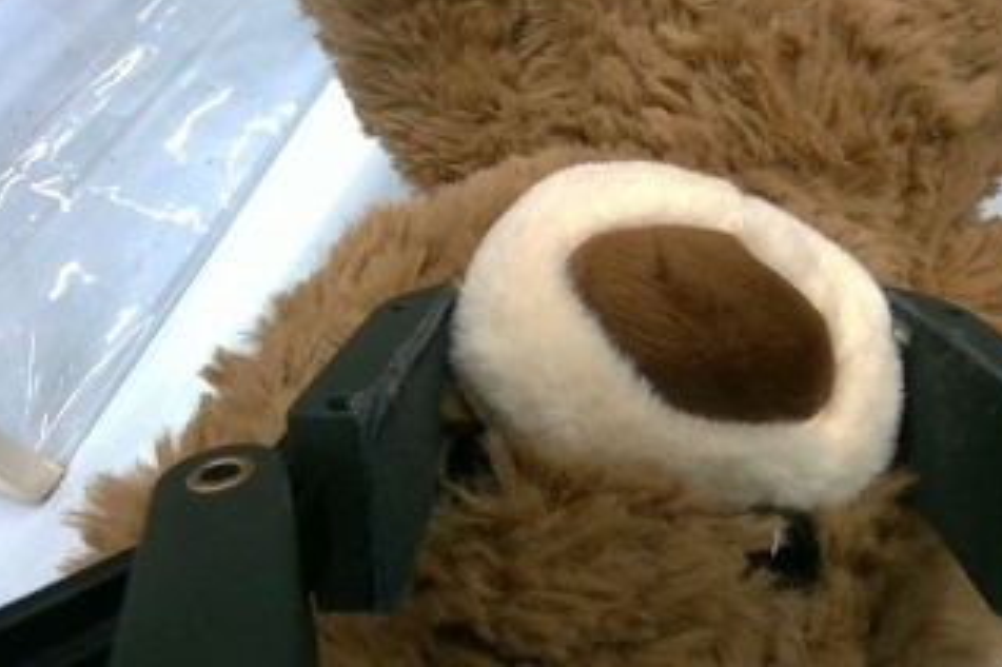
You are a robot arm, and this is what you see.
For a two-finger grasp, how wide is the cream muzzle? (Unit: inches)
Answer:
2.4 inches.
